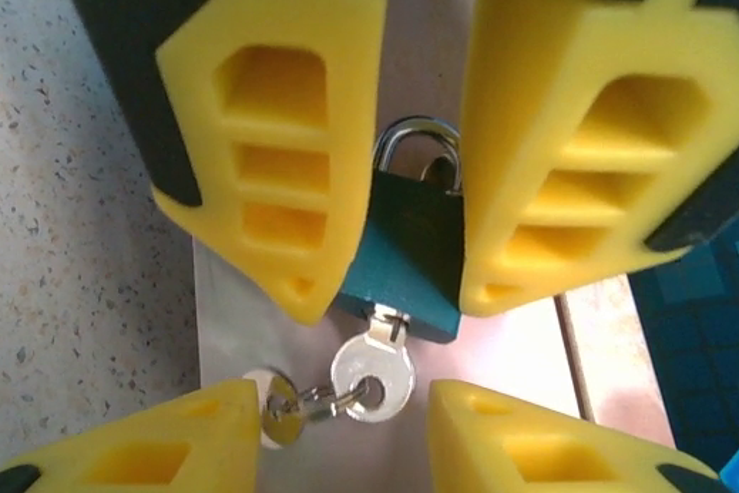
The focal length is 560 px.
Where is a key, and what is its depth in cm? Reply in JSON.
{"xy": [372, 361], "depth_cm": 8.9}
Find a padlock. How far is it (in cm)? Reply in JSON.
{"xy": [407, 265], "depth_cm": 9.1}
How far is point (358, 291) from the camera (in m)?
0.09
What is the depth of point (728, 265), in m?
0.46
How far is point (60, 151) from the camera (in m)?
0.20
